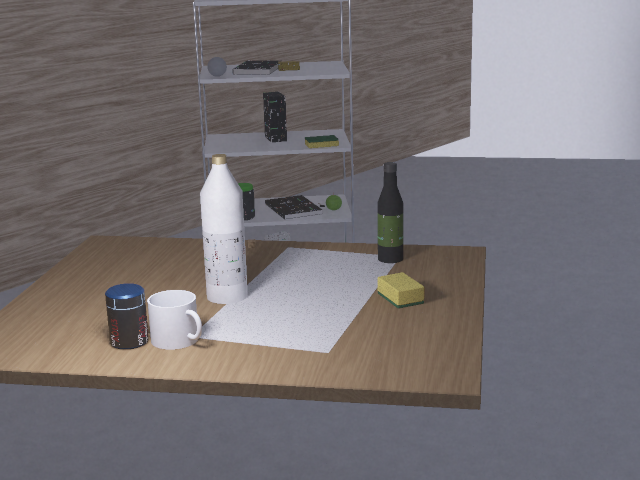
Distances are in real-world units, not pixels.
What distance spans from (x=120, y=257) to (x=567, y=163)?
14.782 feet

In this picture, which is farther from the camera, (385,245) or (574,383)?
(574,383)

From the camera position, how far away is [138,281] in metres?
2.277

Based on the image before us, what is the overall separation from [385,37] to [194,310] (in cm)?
458.7

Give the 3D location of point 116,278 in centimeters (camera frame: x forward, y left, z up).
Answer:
(229.9, 46.4, -8.8)

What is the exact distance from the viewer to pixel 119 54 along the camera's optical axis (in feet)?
15.561

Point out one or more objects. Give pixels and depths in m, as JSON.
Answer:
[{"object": "mug", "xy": [173, 319], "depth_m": 1.901}, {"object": "can", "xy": [127, 316], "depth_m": 1.901}]

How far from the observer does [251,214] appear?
363.0cm

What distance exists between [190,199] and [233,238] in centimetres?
321.4

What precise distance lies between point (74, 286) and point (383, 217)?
715mm

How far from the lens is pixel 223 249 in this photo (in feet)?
6.874

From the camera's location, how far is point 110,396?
350.6 centimetres

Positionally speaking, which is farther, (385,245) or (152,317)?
(385,245)

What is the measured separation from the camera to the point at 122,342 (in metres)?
1.917

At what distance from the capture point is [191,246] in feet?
8.209

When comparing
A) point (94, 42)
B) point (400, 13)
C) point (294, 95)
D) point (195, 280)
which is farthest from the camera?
point (400, 13)

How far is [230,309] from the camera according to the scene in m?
2.103

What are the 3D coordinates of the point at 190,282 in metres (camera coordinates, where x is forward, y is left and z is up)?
(2.262, 0.290, -0.095)
